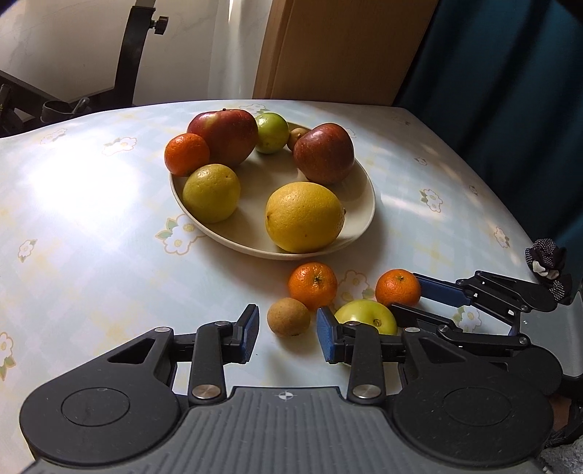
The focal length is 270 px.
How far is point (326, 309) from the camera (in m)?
0.137
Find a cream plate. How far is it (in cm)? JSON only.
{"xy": [370, 204], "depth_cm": 25.3}
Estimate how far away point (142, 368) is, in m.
0.066
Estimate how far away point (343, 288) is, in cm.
22.0
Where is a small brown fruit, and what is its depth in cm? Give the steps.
Pixel: (289, 316)
Edge pixels: (267, 324), (308, 310)
Size in pixels = √((308 − 267)² + (324 − 310)²) = 43 px
True size ≈ 2.8 cm
Distance = focal length × true size ÷ size in pixels = 270 × 2.8 ÷ 43 = 17.6 cm
